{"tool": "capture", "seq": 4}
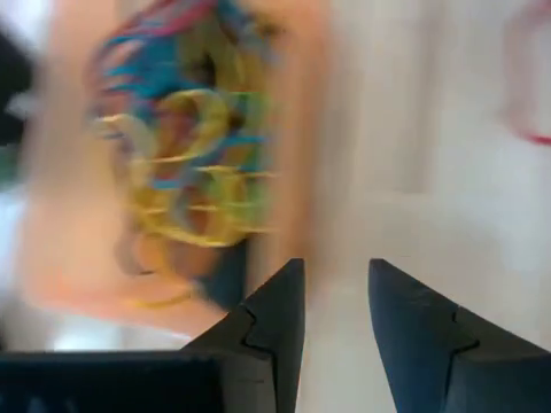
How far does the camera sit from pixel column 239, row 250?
6.7 in
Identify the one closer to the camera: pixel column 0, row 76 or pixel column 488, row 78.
pixel column 488, row 78
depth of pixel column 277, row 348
2.4 in
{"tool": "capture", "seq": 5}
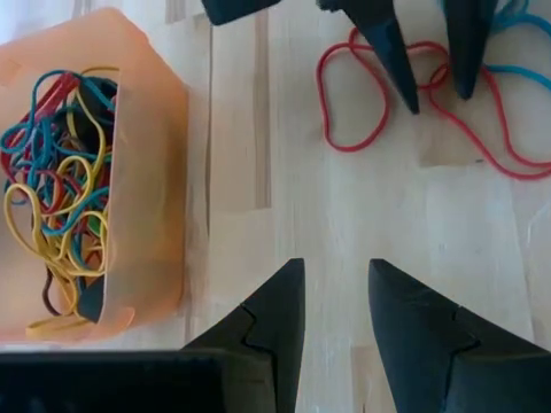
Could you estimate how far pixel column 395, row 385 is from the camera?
3.3 in
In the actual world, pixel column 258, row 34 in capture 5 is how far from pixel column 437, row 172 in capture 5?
6.1 in
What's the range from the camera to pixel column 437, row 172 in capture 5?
7.6 in
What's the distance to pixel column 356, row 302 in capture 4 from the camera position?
7.4 in
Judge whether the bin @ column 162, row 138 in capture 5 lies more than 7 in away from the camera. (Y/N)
Y
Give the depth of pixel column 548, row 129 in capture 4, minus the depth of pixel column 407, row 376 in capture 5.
3.5 in
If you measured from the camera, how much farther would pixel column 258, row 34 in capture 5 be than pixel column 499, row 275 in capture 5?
3.4 in
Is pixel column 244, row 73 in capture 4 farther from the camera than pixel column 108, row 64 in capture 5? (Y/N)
N
